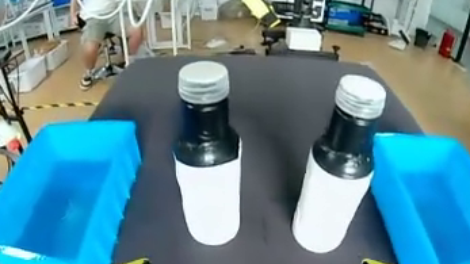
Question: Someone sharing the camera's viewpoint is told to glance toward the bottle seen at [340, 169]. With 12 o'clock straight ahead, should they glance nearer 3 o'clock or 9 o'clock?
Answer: 3 o'clock

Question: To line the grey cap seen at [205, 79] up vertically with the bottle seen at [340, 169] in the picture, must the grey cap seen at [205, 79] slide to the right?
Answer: yes

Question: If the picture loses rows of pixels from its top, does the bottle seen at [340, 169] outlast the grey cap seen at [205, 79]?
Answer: yes

